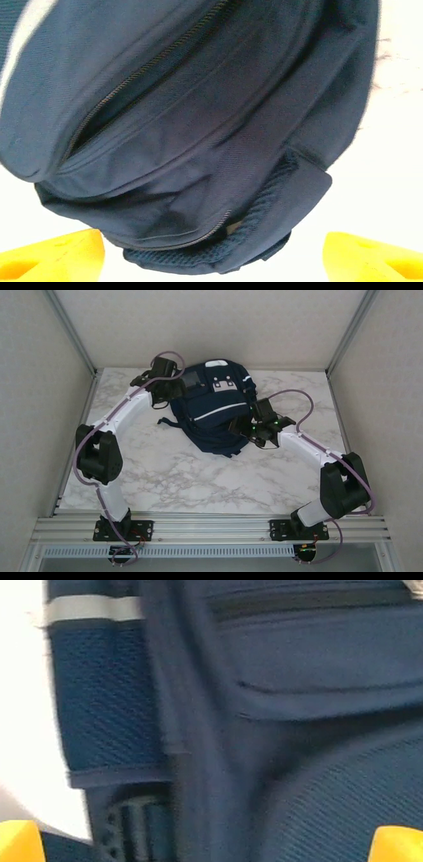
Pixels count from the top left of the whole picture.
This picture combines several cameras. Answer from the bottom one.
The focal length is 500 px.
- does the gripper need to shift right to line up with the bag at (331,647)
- yes
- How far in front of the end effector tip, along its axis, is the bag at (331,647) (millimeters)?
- 117 millimeters
